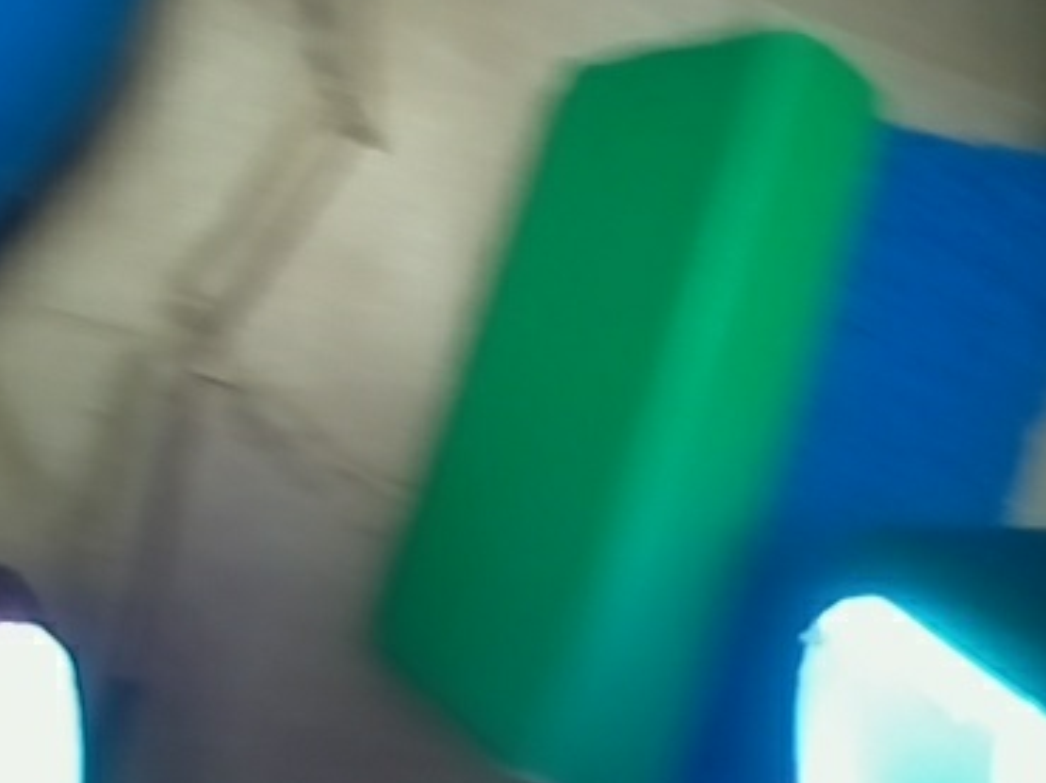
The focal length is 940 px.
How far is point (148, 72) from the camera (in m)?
0.098
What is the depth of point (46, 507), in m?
0.096
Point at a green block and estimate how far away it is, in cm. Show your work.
Location: (657, 309)
Edges: (506, 761), (744, 39)
Span in the image = √((744 - 506)² + (761 - 39)²) = 760 px
Real span ≈ 6.4 cm
Depth = focal length × real span / span in the image = 940 × 6.4 / 760 = 7.9 cm
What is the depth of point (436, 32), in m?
0.100
